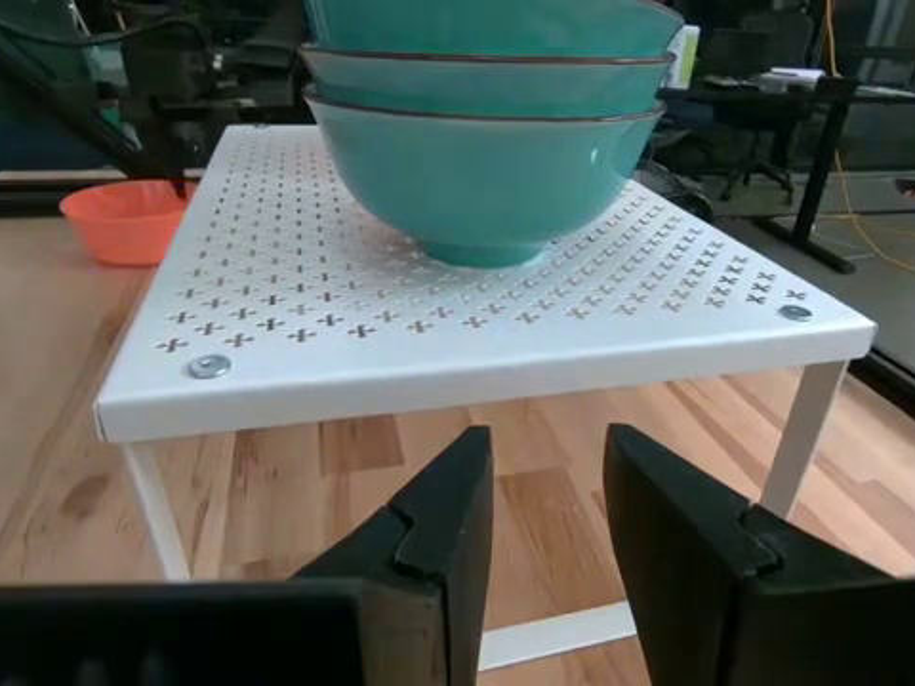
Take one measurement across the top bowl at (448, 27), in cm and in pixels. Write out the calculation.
Physical size ~ 10.3 cm
Opposite edges: (313, 28), (679, 28)
Apparent size = 679 - 313 = 366 px
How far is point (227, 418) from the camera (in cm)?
14.5
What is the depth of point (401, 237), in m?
0.241
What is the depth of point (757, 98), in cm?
252.4
